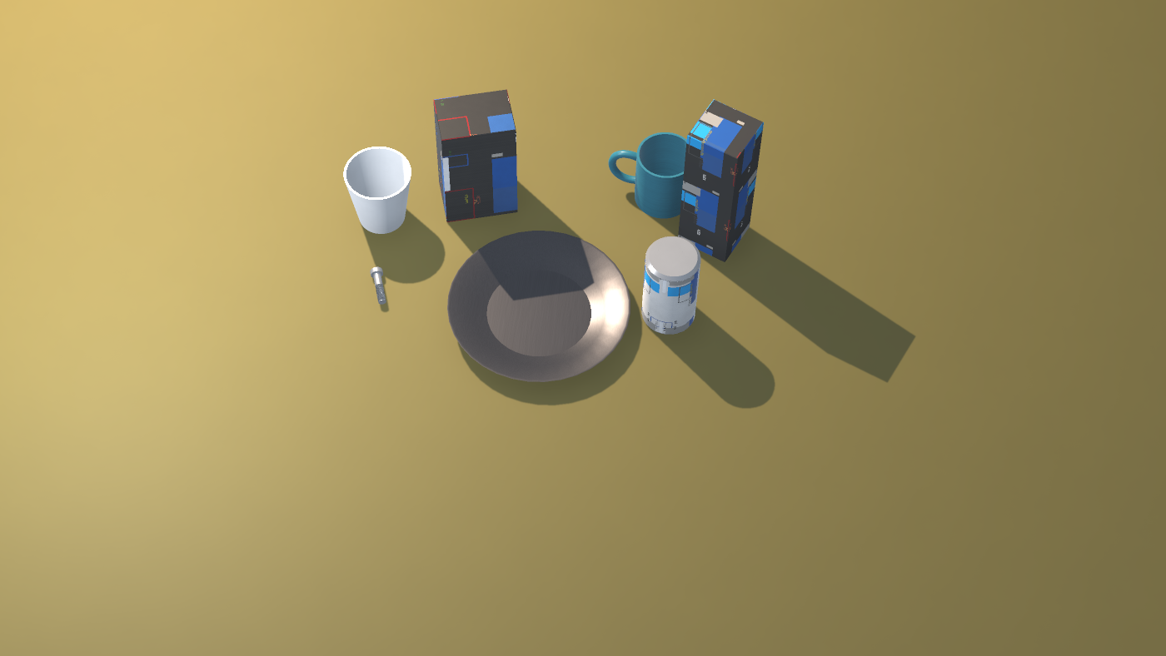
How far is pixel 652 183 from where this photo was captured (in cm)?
258.7

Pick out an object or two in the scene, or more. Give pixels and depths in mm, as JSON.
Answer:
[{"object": "box", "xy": [476, 155], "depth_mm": 2530}, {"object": "cup", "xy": [379, 187], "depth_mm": 2636}]

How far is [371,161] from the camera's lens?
8.531 ft

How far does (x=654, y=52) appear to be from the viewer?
2796 mm

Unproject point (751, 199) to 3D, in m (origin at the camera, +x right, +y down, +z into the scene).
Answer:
(0.210, -0.160, 2.579)

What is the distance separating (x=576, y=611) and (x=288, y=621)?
1.062ft

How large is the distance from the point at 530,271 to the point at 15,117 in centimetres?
72.3

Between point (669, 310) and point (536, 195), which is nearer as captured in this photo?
point (669, 310)

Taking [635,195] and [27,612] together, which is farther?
[635,195]

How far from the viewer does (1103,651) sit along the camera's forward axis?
2315mm

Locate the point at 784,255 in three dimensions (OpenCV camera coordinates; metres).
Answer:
(0.255, -0.091, 2.611)

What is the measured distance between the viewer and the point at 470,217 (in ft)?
8.64

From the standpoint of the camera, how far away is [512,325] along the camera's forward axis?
2.54 metres

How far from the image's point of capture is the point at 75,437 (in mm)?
2449

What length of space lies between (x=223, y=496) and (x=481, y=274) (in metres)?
0.43

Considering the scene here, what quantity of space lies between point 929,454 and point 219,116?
102.4 centimetres

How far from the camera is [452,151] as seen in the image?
2.52 metres

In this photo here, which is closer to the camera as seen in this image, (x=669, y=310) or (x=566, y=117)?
(x=669, y=310)
